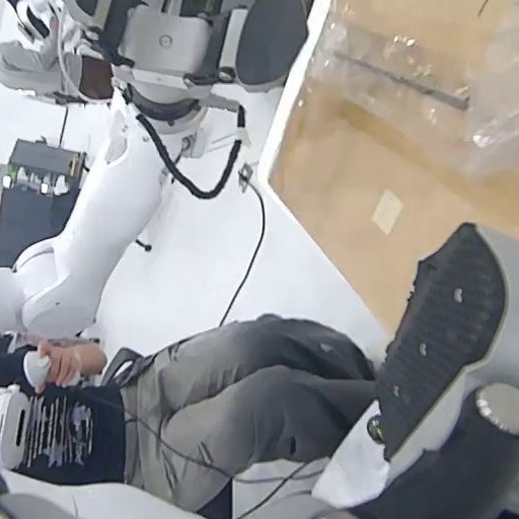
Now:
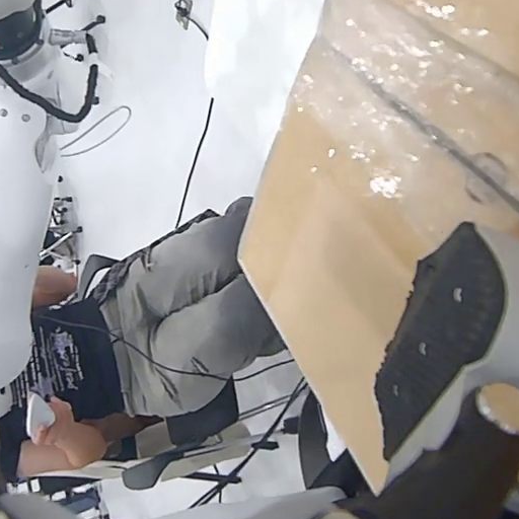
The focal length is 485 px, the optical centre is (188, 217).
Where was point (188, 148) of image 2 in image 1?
[220, 296]
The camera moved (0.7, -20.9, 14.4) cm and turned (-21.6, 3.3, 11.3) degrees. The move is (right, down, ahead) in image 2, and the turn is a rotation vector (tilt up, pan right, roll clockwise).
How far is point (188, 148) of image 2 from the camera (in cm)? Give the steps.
In image 1: (220, 296)
Lens distortion: small
With the camera's turn undone = (220, 296) rotated by (21.6, -3.3, -11.3) degrees = (189, 107)
Shift in y = 107 - 148 = -41 px
Pixels from centre = 107 - 217 = -110 px
Depth = (focal length · move down - pixels from centre · move ahead) / shift = (485 · (-20.9) - (-110) · 14.4) / (-41) = (-10136.5 - (-1584)) / (-41) = -8552.5 / (-41) = 208.6 cm
